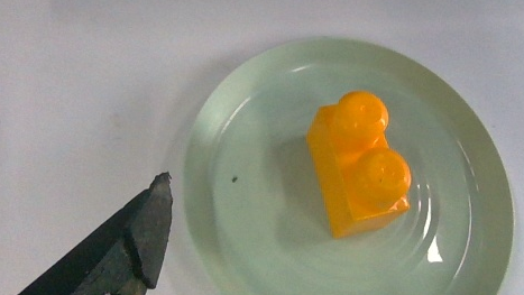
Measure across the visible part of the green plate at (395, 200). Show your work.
Physical span: about 18.5 cm
Edge pixels: (184, 200), (511, 200)
Apparent span = 511 - 184 = 327 px
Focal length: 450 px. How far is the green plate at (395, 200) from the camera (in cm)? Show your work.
Depth = focal length * physical span / apparent span = 450 * 18.5 / 327 = 25.5 cm
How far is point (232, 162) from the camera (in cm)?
24.8
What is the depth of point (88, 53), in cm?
27.5
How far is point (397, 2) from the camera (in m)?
0.358
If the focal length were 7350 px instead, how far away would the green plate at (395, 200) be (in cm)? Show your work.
Depth = focal length * physical span / apparent span = 7350 * 18.5 / 327 = 415.8 cm
